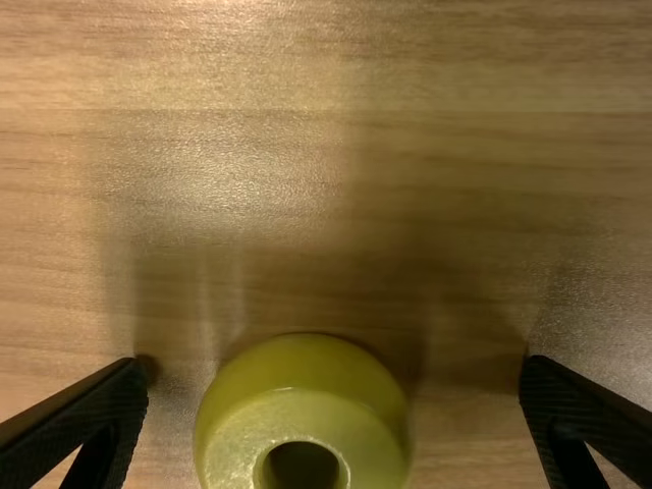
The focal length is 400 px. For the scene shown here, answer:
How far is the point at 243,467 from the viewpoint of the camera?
0.261ft

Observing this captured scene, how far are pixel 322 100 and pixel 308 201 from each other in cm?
2.0

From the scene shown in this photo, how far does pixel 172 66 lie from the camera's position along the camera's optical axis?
0.249 feet

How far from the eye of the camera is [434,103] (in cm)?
7.8

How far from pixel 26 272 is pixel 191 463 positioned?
6.3 cm

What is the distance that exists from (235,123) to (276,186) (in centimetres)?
1.5

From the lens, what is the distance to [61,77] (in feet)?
0.251

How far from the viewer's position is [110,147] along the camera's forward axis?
80 mm

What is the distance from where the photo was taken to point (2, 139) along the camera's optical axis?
0.080 metres

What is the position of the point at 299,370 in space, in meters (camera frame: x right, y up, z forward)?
(-0.006, -0.025, 0.078)

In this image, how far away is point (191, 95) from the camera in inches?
3.05

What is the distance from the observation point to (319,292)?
0.090 meters

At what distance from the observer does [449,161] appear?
0.081 m

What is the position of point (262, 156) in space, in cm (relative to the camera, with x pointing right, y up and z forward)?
(-1.4, 1.8, 8.1)

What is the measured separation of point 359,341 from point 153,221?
53 millimetres

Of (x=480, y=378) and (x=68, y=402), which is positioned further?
(x=480, y=378)

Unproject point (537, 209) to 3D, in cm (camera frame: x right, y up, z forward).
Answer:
(4.4, 0.7, 8.4)

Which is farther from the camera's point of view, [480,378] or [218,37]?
[480,378]

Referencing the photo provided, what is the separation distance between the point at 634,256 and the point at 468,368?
44 millimetres

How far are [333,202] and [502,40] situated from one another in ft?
0.145
